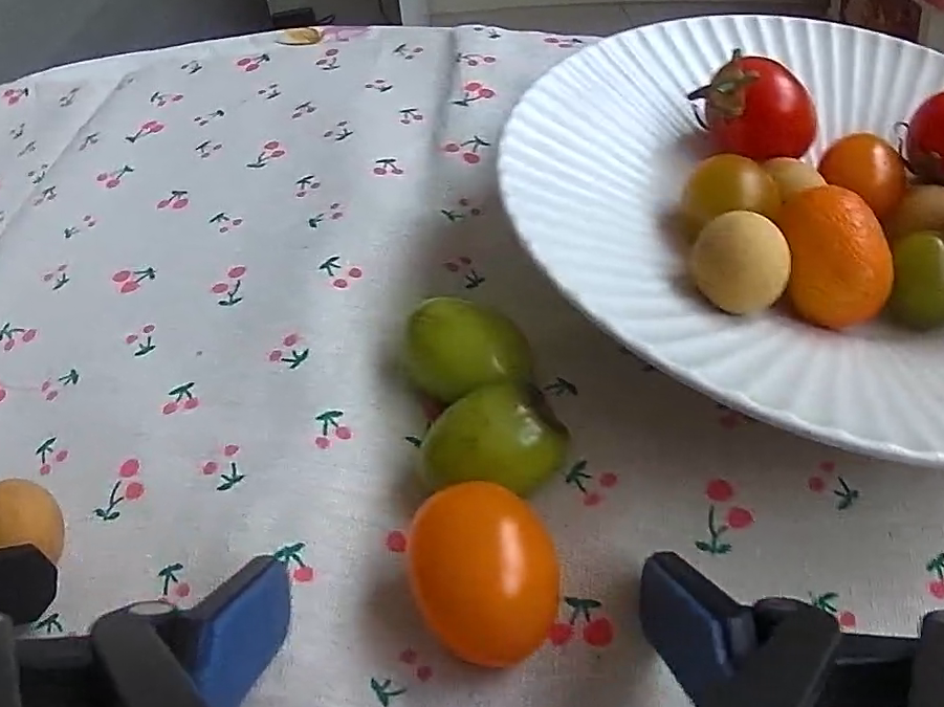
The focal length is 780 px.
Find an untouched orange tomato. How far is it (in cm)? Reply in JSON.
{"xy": [485, 574], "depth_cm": 13.9}
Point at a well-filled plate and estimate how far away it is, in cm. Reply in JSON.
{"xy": [574, 171], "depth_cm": 21.5}
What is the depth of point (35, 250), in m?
0.27
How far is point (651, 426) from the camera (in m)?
0.19
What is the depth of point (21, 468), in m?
0.20
